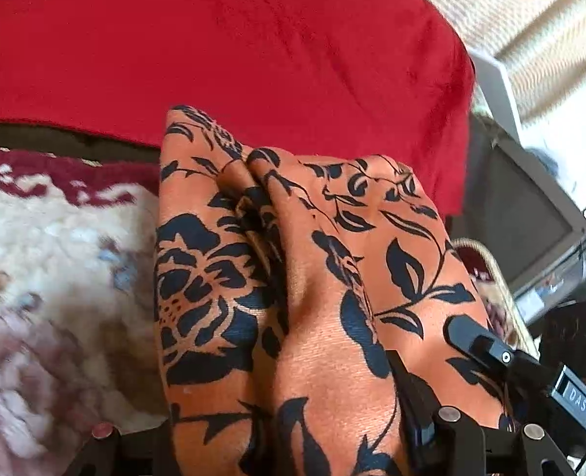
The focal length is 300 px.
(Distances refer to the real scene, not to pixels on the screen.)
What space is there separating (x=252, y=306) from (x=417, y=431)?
6.0 centimetres

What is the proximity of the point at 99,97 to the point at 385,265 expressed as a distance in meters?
0.363

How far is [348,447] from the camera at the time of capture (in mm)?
56

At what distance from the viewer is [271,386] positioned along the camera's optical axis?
73 mm

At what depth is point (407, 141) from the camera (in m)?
0.514

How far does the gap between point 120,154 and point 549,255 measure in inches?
38.57

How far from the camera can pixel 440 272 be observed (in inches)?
6.03

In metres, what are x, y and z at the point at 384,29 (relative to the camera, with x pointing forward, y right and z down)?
(0.464, 0.163, -0.413)

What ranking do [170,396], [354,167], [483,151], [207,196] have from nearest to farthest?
1. [170,396]
2. [207,196]
3. [354,167]
4. [483,151]

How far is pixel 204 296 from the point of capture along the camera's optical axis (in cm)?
9.1

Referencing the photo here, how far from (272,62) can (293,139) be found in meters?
0.126

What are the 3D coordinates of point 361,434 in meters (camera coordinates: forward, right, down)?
(0.058, 0.016, 0.046)

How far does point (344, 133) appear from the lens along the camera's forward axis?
45.4 centimetres

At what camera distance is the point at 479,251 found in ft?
1.779

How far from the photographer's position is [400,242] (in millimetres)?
160

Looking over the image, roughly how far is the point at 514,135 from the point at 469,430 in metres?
1.038

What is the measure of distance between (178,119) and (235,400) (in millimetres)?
147

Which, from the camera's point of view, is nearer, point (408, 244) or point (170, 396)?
point (170, 396)

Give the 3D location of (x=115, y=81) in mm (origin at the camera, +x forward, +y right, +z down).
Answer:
(282, -215, -197)

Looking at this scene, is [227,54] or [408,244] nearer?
[408,244]

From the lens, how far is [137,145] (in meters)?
0.325

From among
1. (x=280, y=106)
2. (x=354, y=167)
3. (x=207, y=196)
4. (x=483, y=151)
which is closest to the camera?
(x=207, y=196)

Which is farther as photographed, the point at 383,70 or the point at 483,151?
the point at 483,151
